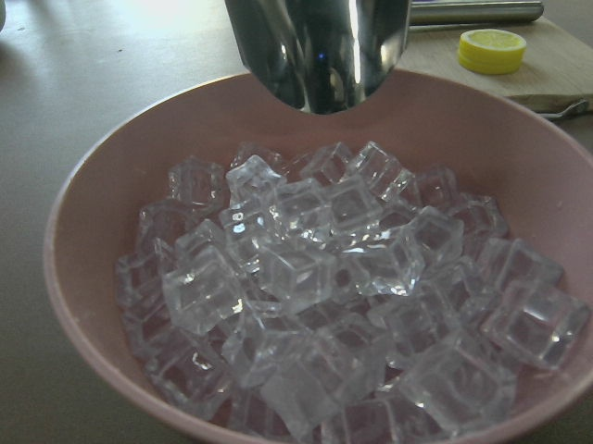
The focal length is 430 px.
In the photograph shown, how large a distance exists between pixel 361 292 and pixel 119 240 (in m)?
0.106

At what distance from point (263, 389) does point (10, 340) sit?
6.42 inches

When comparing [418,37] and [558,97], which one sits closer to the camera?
[558,97]

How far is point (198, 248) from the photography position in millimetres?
185

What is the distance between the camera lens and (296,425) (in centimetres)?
12.9

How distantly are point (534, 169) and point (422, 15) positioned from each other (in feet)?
1.192

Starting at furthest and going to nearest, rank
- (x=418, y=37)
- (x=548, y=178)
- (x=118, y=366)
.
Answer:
(x=418, y=37) → (x=548, y=178) → (x=118, y=366)

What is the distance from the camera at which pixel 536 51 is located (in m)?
0.440

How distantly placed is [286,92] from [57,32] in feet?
1.736

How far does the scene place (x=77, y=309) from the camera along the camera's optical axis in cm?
13.1

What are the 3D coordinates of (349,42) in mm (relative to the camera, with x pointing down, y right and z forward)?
(-73, 21, 172)

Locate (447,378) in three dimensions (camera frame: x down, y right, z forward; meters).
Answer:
(0.047, 0.046, 0.132)

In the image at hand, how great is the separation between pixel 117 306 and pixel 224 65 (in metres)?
0.372

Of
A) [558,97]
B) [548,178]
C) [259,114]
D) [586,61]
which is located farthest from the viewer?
[586,61]

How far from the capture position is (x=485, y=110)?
20.1cm

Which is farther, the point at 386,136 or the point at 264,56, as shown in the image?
the point at 386,136

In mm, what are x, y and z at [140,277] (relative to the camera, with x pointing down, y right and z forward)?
(22, -65, 180)

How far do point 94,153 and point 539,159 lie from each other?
18.7 cm

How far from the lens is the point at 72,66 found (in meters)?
0.484

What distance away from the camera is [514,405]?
0.123 metres

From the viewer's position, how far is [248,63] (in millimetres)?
194

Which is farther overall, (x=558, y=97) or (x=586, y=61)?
(x=586, y=61)

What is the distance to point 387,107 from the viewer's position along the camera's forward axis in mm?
230
